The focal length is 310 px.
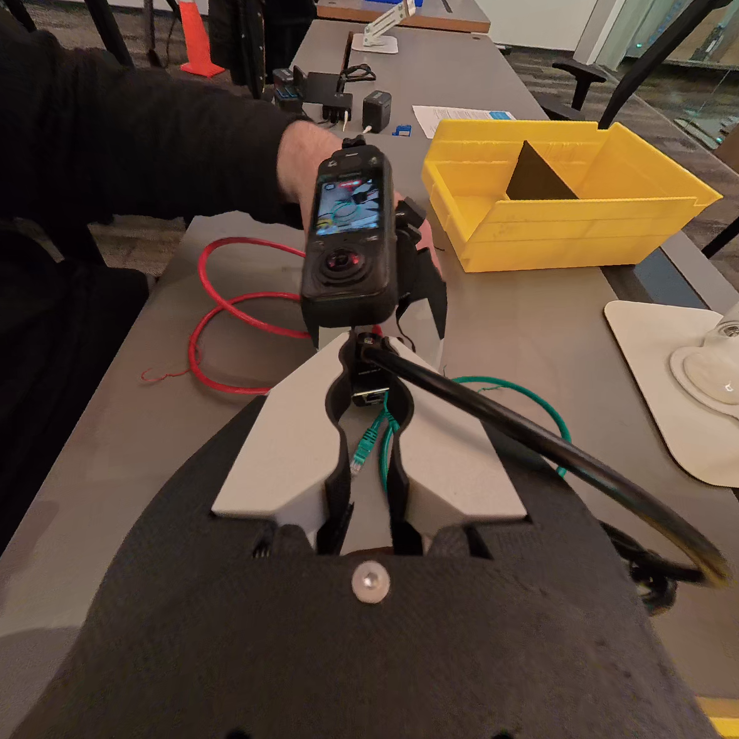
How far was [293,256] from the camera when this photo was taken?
1.335 ft

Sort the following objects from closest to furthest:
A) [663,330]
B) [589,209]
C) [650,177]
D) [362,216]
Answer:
[362,216]
[589,209]
[663,330]
[650,177]

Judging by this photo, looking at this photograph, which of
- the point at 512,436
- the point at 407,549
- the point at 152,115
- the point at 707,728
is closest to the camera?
the point at 707,728

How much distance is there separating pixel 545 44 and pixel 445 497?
19.169 ft

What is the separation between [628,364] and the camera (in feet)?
1.12

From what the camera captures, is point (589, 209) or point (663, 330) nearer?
point (589, 209)

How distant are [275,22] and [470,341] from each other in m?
2.22

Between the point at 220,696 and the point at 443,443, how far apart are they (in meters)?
0.06

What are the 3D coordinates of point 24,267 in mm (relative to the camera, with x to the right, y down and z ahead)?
(-342, -101, 310)

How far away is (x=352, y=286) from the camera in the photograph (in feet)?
0.44

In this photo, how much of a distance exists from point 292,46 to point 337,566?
98.40 inches

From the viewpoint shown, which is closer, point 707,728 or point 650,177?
point 707,728

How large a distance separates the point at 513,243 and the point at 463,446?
371 millimetres

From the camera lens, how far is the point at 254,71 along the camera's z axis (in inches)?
64.07

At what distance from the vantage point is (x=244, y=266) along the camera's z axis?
15.36 inches

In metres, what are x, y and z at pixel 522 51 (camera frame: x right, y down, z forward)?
(1.925, -3.959, 3.865)

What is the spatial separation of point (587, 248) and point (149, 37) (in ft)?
13.76

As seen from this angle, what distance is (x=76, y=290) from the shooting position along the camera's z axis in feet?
1.15

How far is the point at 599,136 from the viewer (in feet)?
1.55

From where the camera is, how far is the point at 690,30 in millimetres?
902

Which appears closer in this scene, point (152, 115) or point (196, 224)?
point (152, 115)

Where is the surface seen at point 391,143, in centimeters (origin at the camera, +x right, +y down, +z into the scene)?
(4.6, -44.7, 61.6)

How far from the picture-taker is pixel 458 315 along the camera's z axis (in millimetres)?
368
